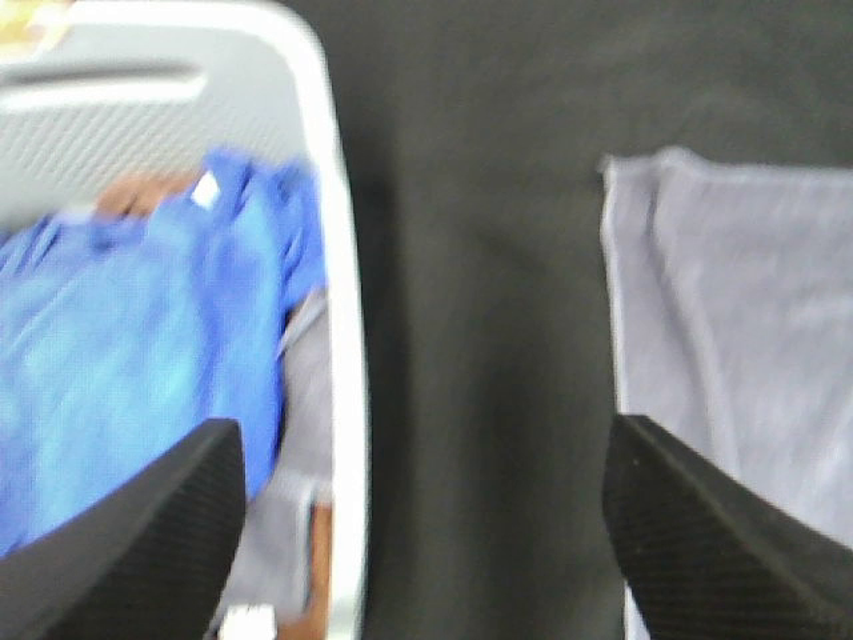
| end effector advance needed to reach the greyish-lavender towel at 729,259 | 35.4 cm |
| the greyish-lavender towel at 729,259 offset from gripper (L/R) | right: 22.7 cm |
